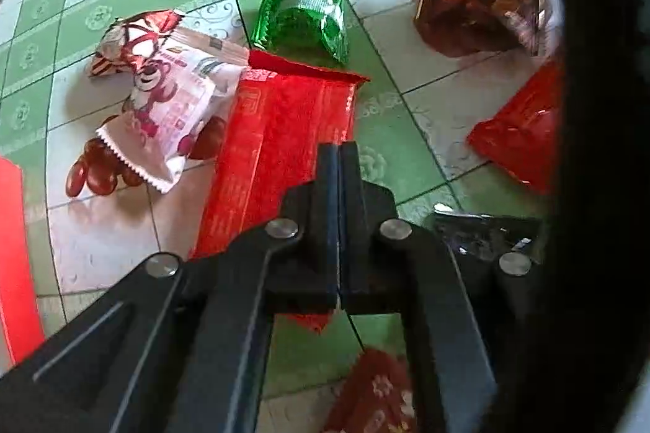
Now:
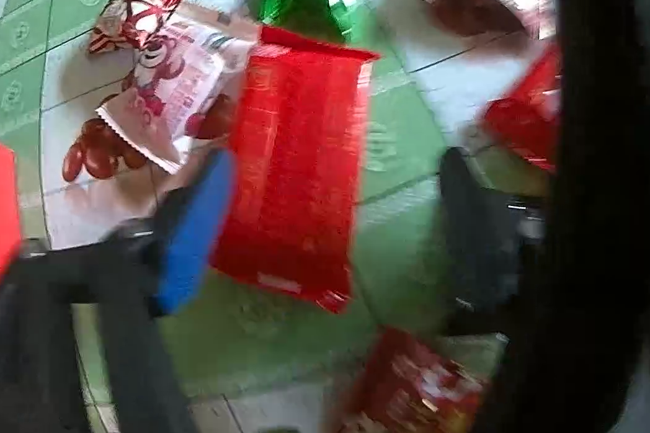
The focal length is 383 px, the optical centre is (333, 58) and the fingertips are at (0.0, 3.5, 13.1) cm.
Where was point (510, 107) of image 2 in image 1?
[502, 127]
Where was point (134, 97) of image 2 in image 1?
[131, 119]
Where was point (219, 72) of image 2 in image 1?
[210, 96]
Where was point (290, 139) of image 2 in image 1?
[276, 161]
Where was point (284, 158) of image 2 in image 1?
[270, 180]
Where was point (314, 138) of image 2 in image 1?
[299, 160]
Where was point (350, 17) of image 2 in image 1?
[342, 39]
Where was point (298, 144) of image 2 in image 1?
[283, 167]
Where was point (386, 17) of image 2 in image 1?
[379, 38]
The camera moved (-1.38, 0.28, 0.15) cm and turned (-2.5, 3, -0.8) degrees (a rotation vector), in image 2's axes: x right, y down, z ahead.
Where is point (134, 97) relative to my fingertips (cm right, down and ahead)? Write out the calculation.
In image 1: (131, 119)
Lens distortion: too large to triangulate
Depth ≈ 14.8 cm
Right of the camera ≈ -8.5 cm
Down from the camera ≈ 1.7 cm
From the fingertips = (right, down, depth) - fingertips = (-8.5, 1.7, 14.8) - (0.0, 3.5, 13.1) = (-8.5, -1.8, 1.7) cm
Between the fingers? no
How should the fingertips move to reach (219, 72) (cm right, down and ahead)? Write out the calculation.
In image 1: (210, 96)
Lens distortion: too large to triangulate
Depth ≈ 15.5 cm
Right of the camera = (x - centre x) × depth / focal length = (219 - 333) × 15.5 / 383 = -4.6 cm
Down from the camera = (y - centre y) × depth / focal length = (72 - 58) × 15.5 / 383 = 0.6 cm
From the fingertips = (right, down, depth) - fingertips = (-4.6, 0.6, 15.5) - (0.0, 3.5, 13.1) = (-4.6, -2.9, 2.4) cm
Between the fingers? no
